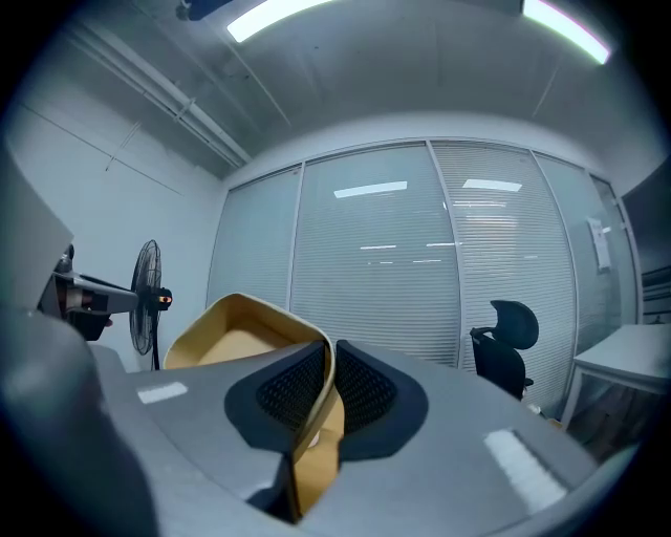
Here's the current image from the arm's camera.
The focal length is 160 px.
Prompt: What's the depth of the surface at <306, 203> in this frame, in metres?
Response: 1.17

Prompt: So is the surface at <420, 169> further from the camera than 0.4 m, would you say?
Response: Yes.

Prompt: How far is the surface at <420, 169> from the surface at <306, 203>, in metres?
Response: 0.87

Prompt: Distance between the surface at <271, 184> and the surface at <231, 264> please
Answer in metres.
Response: 0.85

